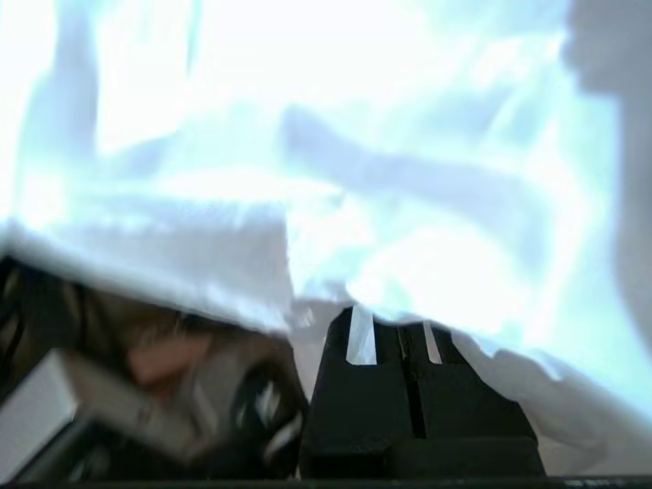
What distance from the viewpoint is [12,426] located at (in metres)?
0.320

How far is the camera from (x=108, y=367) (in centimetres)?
34.8

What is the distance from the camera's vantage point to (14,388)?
1.093ft

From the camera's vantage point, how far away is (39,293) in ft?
1.203

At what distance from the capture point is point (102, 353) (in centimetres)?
35.4

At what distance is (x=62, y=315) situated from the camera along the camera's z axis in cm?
35.6

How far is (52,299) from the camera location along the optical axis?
365mm

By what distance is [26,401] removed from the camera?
1.057ft

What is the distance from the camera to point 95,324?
368 millimetres
